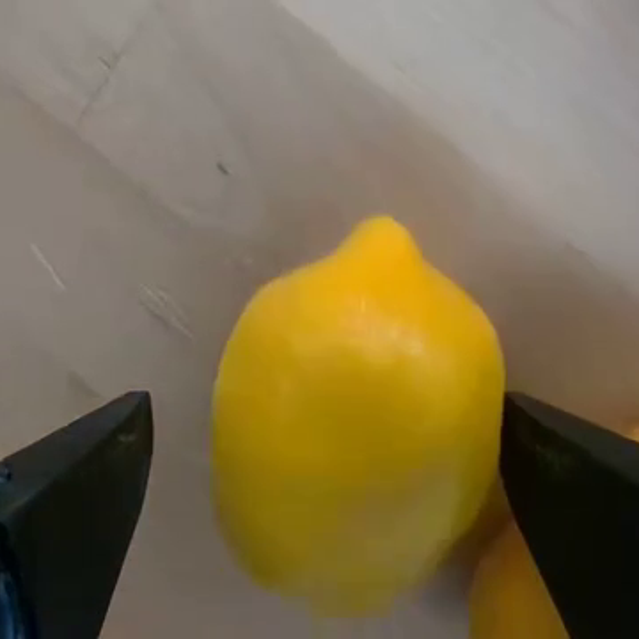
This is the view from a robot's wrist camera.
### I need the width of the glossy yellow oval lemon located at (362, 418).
Maybe 2.4 inches.

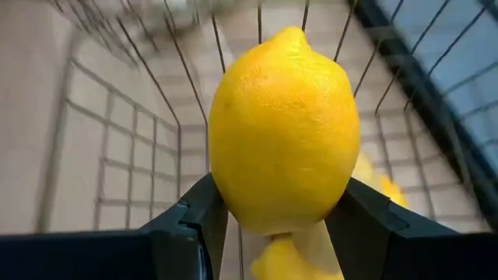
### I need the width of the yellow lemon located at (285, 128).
Maybe 1.9 inches.

